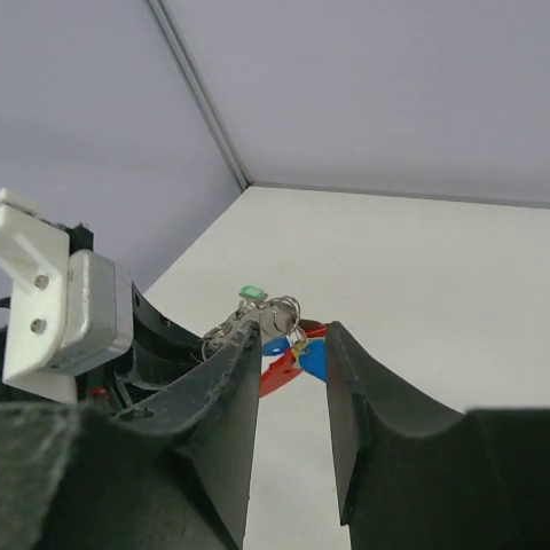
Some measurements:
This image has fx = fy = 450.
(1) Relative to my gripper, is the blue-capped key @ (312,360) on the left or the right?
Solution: Right
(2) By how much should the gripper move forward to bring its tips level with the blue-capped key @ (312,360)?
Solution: Approx. 54 mm
